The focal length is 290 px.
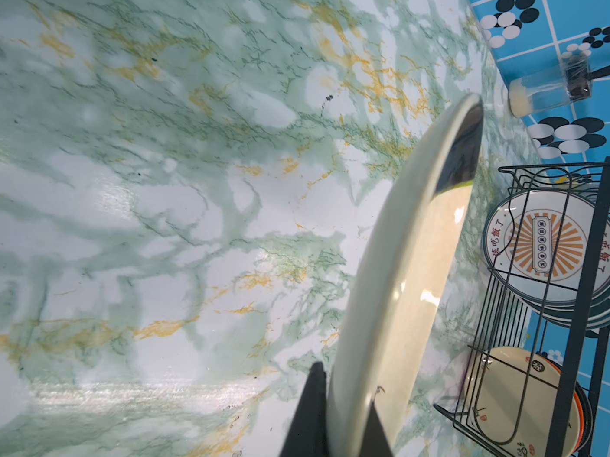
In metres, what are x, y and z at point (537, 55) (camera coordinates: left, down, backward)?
(-0.397, -0.277, -0.451)

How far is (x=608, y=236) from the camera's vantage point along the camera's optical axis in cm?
39.8

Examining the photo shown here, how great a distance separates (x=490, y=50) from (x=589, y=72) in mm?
154

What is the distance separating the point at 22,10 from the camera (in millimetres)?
148

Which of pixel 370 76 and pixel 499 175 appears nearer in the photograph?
pixel 370 76

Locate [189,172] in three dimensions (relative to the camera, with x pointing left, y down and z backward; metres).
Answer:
(0.077, -0.036, -0.202)

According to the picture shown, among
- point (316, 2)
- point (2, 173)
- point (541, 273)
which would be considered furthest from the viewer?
point (541, 273)

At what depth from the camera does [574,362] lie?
32.6 centimetres

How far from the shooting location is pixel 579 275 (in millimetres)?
410

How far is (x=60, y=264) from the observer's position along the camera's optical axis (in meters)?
0.17

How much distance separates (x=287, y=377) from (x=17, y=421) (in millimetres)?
173

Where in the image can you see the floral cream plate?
(404, 284)

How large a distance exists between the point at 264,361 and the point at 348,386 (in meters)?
0.21

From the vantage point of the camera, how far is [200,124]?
201mm

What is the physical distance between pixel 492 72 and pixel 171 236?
529 millimetres

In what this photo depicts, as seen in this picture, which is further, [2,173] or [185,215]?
[185,215]

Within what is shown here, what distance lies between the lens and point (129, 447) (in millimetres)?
206

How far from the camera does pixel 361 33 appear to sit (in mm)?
272
